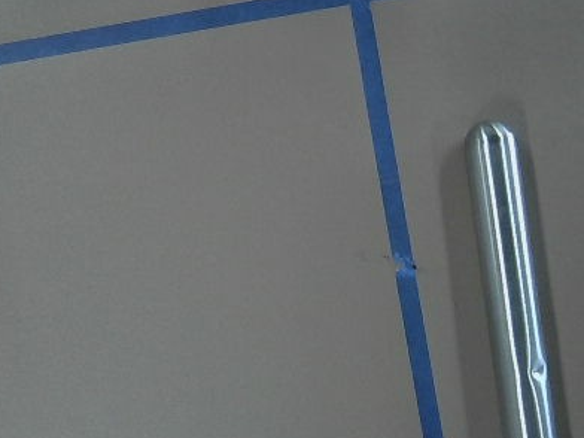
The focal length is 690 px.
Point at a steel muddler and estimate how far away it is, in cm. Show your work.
Pixel: (522, 352)
Edge pixels: (491, 348), (549, 341)
Span in the image = √((549 - 491)² + (348 - 341)²) = 58 px
Physical span ≈ 2.7 cm
Distance from the camera = focal length · physical span / span in the image = 690 · 2.7 / 58 = 32.1 cm
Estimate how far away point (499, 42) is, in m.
0.342
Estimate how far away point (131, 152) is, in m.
0.344
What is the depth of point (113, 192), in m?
0.344
